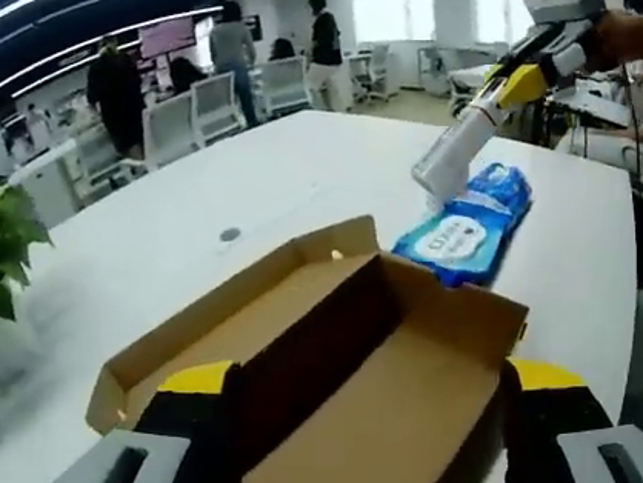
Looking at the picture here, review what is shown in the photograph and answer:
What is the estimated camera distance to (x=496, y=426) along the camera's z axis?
0.723ft

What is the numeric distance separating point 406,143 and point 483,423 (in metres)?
0.702

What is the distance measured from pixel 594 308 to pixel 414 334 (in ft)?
0.755

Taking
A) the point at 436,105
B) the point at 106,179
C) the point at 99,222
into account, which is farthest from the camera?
the point at 436,105

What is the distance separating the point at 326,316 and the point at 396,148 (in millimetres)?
599

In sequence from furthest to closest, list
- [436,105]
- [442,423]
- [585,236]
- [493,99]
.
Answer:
[436,105] > [585,236] > [442,423] > [493,99]

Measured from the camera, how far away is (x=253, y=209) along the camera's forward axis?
61.3 centimetres

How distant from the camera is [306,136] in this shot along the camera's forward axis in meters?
0.955

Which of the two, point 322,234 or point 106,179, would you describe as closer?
point 322,234

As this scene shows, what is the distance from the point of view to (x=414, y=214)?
515mm

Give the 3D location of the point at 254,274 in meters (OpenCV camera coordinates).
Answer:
(-0.084, 0.041, 0.399)

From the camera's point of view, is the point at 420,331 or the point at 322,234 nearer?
the point at 420,331

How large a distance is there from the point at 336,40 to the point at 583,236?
3553 mm

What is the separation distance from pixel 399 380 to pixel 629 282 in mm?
349

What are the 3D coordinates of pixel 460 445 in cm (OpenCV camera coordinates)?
(10.8, 17.4, 21.5)

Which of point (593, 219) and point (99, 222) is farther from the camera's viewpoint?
point (99, 222)

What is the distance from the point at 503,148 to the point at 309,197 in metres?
0.505

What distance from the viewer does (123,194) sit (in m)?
0.823

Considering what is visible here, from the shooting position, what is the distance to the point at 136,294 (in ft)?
1.479

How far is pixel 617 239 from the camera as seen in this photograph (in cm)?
35.8

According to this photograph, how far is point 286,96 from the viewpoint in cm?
310.6

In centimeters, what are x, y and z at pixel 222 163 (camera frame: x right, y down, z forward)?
(-28.2, -21.0, 86.3)

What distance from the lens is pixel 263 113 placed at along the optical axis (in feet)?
10.468
